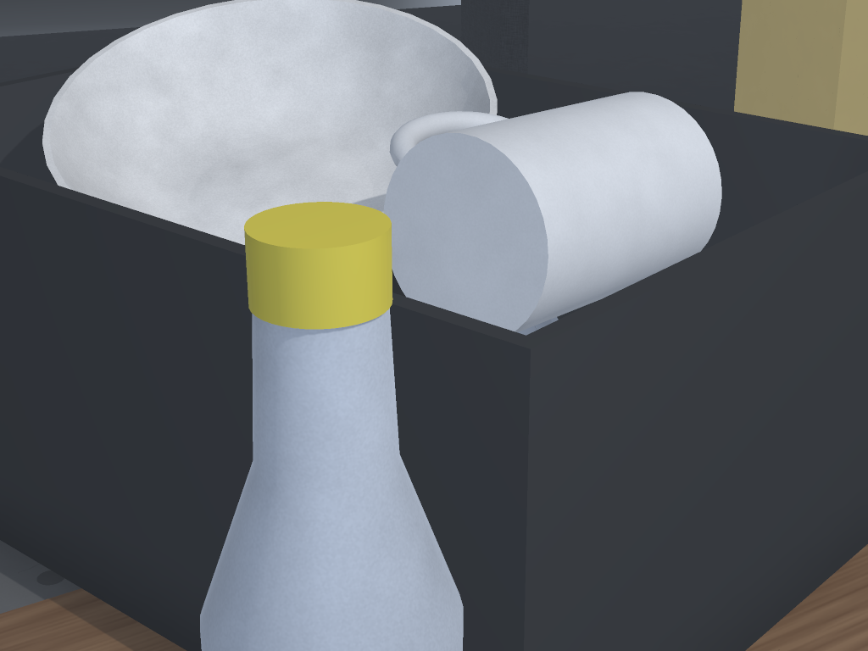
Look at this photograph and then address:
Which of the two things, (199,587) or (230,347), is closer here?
(230,347)

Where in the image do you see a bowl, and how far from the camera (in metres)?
(254,108), 0.679 metres

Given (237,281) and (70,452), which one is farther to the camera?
(70,452)

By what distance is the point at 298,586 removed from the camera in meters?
0.306

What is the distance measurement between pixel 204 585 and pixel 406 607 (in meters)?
0.237

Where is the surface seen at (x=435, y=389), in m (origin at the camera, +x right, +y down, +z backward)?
(0.000, 0.018, -0.421)

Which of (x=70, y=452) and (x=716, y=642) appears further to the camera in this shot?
(x=70, y=452)

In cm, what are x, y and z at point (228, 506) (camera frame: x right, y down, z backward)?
(-7.1, 6.3, -50.8)

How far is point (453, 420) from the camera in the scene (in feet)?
1.377

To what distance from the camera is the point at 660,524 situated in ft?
1.556

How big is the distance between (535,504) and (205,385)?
0.452 ft

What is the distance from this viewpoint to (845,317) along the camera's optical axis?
546mm

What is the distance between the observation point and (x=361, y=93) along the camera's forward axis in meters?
0.675

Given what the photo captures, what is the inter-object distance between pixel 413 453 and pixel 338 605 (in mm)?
132

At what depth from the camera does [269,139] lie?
0.671 metres

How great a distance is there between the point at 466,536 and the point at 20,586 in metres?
0.250

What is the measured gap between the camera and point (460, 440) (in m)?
0.420

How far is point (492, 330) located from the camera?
15.91 inches
